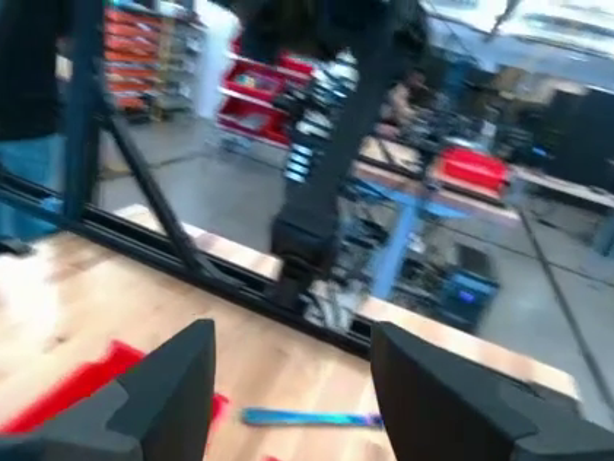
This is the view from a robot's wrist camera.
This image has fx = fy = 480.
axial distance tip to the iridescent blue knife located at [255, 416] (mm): 288
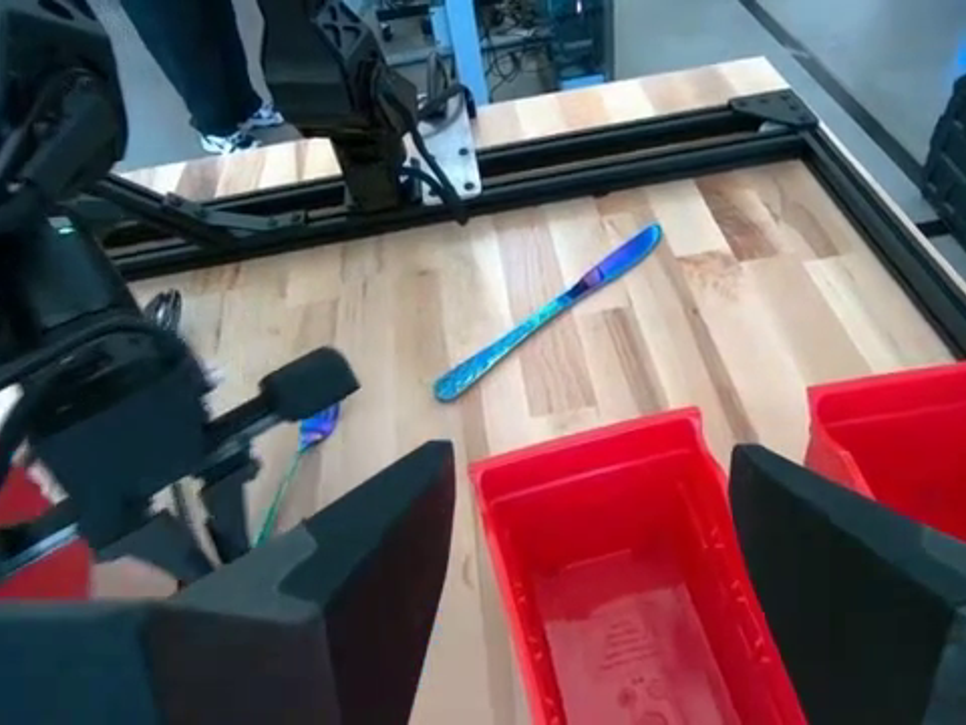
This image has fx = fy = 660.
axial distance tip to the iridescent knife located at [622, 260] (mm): 398
